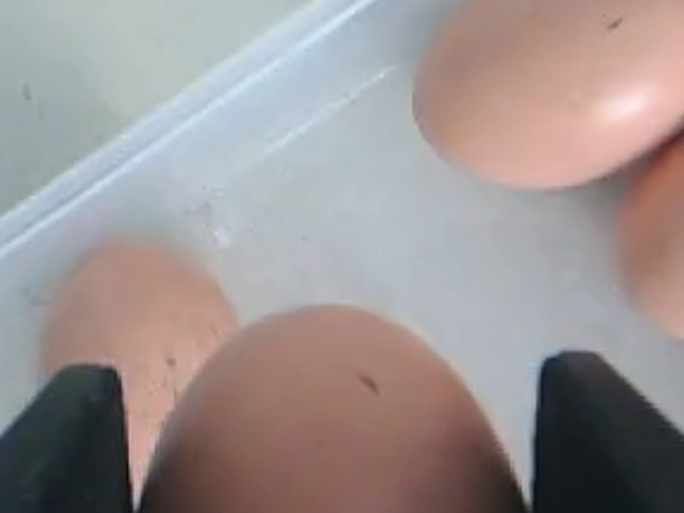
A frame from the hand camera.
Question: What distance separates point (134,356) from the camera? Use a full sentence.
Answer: Point (134,356) sits 22 centimetres from the camera.

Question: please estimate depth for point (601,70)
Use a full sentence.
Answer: Measured from the camera, point (601,70) is 20 centimetres away.

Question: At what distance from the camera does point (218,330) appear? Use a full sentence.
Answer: Point (218,330) sits 23 centimetres from the camera.

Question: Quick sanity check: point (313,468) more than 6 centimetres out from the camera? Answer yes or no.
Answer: Yes.

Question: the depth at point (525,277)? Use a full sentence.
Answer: The depth of point (525,277) is 25 centimetres.

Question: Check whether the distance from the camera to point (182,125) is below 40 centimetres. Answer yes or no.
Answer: Yes.

